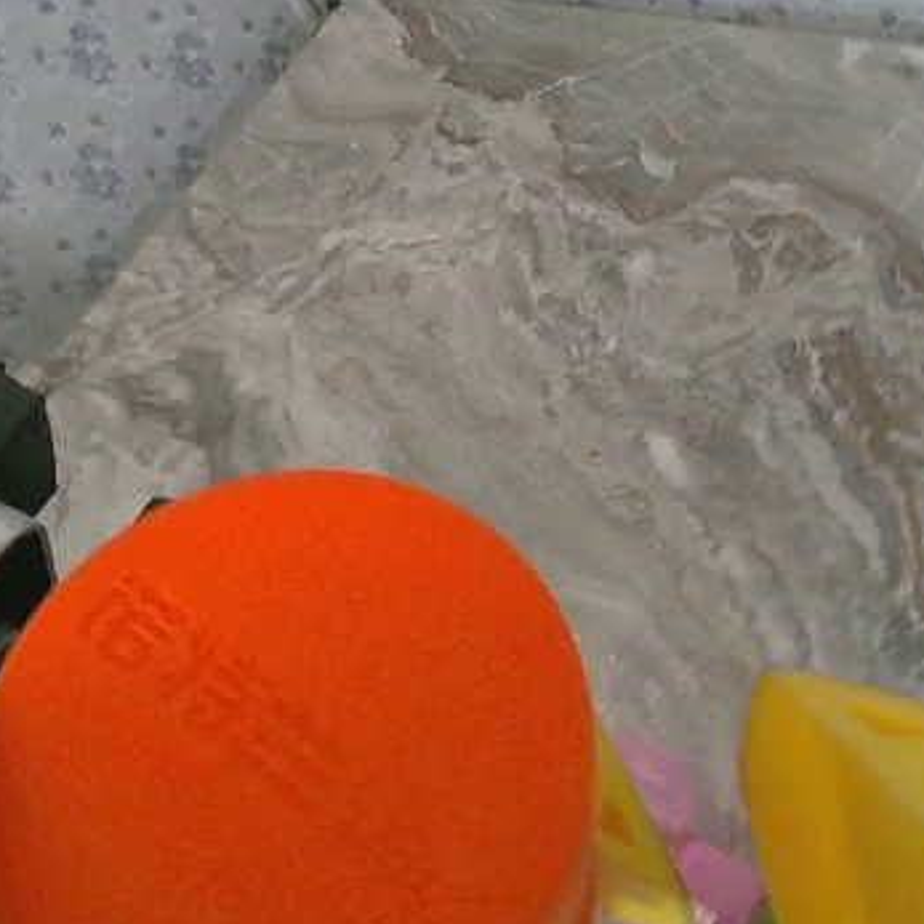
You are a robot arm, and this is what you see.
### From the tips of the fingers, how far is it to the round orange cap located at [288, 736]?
1.7 cm

